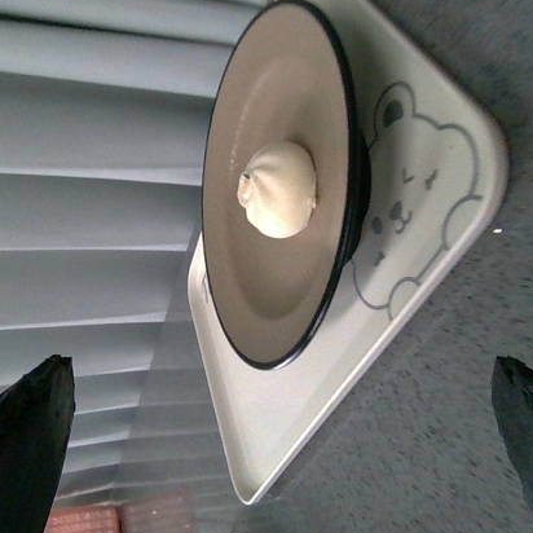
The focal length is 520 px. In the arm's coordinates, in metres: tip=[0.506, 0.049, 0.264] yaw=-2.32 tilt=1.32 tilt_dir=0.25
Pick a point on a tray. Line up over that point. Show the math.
Tray: at (247, 444)
Spot straight below the gripper: right of the image
Error right in the image: about -0.337 m
Error up in the image: about -0.134 m
Image right, in the arm's axes = (cos(yaw), sin(yaw)) = (cos(-2.32), sin(-2.32)) = (-0.681, -0.732)
Image up, in the arm's axes = (-sin(yaw), cos(yaw)) = (0.732, -0.681)
Move = error right * image right + error up * image up = -0.337 * (-0.681, -0.732) + (-0.134) * (0.732, -0.681) = (0.131, 0.338) m
Goal = tip + move = (0.506, 0.049) + (0.131, 0.338) = (0.637, 0.387) m
Distance to move = sqrt(0.131^2 + 0.338^2) = 0.362 m
Lined up to begin with (within 0.02 m)? 0.362 >= 0.02, so no
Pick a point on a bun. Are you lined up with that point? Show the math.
Bun: at (280, 189)
Spot straight below the gripper: right of the image
Error right in the image: about -0.186 m
Error up in the image: about 0.068 m
Image right, in the arm's axes = (cos(yaw), sin(yaw)) = (cos(-2.32), sin(-2.32)) = (-0.681, -0.732)
Image up, in the arm's axes = (-sin(yaw), cos(yaw)) = (0.732, -0.681)
Move = error right * image right + error up * image up = -0.186 * (-0.681, -0.732) + 0.068 * (0.732, -0.681) = (0.176, 0.090) m
Goal = tip + move = (0.506, 0.049) + (0.176, 0.090) = (0.682, 0.139) m
Distance to move = sqrt(0.176^2 + 0.090^2) = 0.198 m
Lined up (within 0.02 m)? 0.198 >= 0.02, so no
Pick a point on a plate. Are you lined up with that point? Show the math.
Plate: at (252, 287)
Spot straight below the gripper: right of the image
Error right in the image: about -0.258 m
Error up in the image: about 0.007 m
Image right, in the arm's axes = (cos(yaw), sin(yaw)) = (cos(-2.32), sin(-2.32)) = (-0.681, -0.732)
Image up, in the arm's axes = (-sin(yaw), cos(yaw)) = (0.732, -0.681)
Move = error right * image right + error up * image up = -0.258 * (-0.681, -0.732) + 0.007 * (0.732, -0.681) = (0.181, 0.184) m
Goal = tip + move = (0.506, 0.049) + (0.181, 0.184) = (0.687, 0.233) m
Distance to move = sqrt(0.181^2 + 0.184^2) = 0.258 m
Lined up (within 0.02 m)? 0.258 >= 0.02, so no
